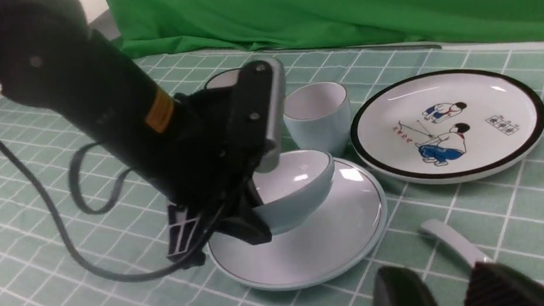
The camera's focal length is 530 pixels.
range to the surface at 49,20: 11.4 inches.
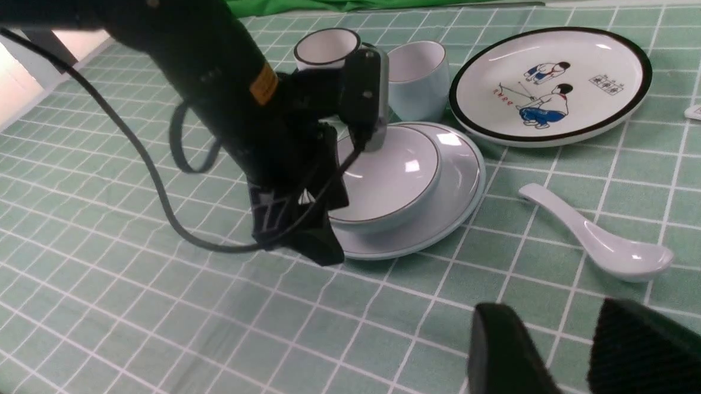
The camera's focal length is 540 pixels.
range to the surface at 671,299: 14.8 inches.
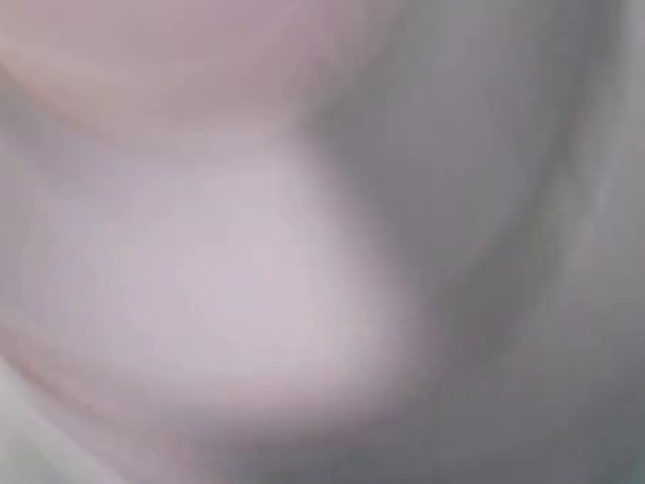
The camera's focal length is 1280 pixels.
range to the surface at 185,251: 8.1 inches.
